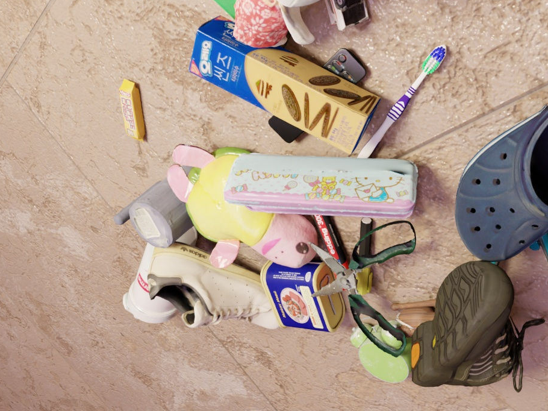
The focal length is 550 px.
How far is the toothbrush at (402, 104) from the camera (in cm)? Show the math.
Opposite edges: (445, 45), (360, 158)
Actual span across the line of sight ≈ 15.6 cm
Apparent span = √((445 − 360)² + (158 − 45)²) = 141 px
Distance from the camera = focal length × actual span / apparent span = 550 × 15.6 / 141 = 60.9 cm
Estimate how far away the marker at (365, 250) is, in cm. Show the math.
Opposite edges: (364, 217), (364, 294)
Actual span across the line of sight ≈ 10.4 cm
Apparent span = 294 − 217 = 77 px
Distance from the camera = focal length × actual span / apparent span = 550 × 10.4 / 77 = 74.3 cm
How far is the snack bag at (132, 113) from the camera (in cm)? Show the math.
Opposite edges: (127, 79), (137, 140)
Actual span across the line of sight ≈ 9.1 cm
Apparent span = √((137 − 127)² + (140 − 79)²) = 62 px
Distance from the camera = focal length × actual span / apparent span = 550 × 9.1 / 62 = 80.7 cm
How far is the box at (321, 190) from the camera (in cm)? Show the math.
Opposite edges: (225, 181), (416, 190)
Actual span across the line of sight ≈ 21.9 cm
Apparent span = √((416 − 225)² + (190 − 181)²) = 191 px
Distance from the camera = focal length × actual span / apparent span = 550 × 21.9 / 191 = 63.1 cm
